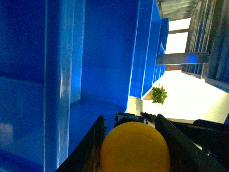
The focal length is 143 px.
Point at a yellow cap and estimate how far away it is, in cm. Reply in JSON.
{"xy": [135, 148], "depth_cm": 7.3}
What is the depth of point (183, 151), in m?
0.072
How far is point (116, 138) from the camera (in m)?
0.075
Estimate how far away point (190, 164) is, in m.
0.069
